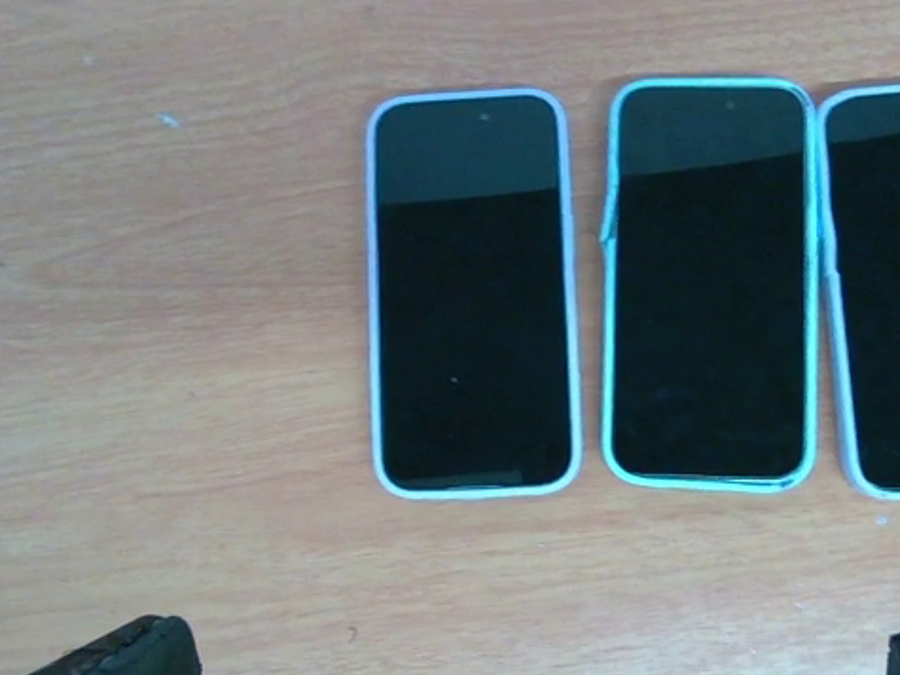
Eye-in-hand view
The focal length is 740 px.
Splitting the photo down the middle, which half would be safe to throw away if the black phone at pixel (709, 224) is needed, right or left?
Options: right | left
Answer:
left
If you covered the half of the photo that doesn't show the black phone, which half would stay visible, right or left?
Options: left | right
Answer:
right
